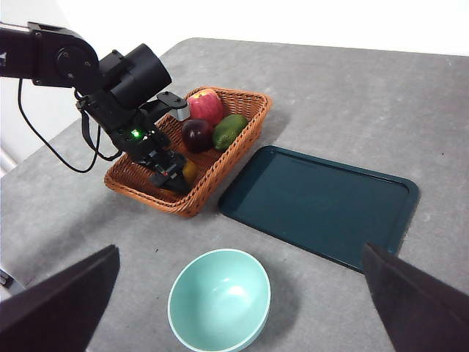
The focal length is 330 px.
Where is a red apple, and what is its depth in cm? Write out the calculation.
Pixel: (206, 106)
Opposite edges: (201, 90), (209, 123)
Apparent size = sqrt((209 - 201)^2 + (123 - 90)^2) = 34 px
Physical size: about 6.6 cm
Distance = focal length * physical size / apparent size = 330 * 6.6 / 34 = 64.1 cm
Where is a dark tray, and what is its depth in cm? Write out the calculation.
Pixel: (326, 207)
Opposite edges: (242, 170), (403, 233)
Apparent size = sqrt((403 - 242)^2 + (233 - 170)^2) = 173 px
Physical size: about 26.8 cm
Distance = focal length * physical size / apparent size = 330 * 26.8 / 173 = 51.1 cm
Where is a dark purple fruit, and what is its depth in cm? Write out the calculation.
Pixel: (198, 131)
Opposite edges: (197, 119), (197, 152)
Apparent size = 152 - 119 = 33 px
Physical size: about 6.0 cm
Distance = focal length * physical size / apparent size = 330 * 6.0 / 33 = 60.0 cm
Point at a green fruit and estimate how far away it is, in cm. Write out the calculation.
Pixel: (231, 125)
Opposite edges: (214, 145), (240, 115)
Apparent size = sqrt((240 - 214)^2 + (145 - 115)^2) = 40 px
Physical size: about 7.4 cm
Distance = focal length * physical size / apparent size = 330 * 7.4 / 40 = 61.0 cm
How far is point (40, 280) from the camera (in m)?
0.514
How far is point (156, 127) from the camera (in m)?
0.480
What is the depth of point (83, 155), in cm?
72.5
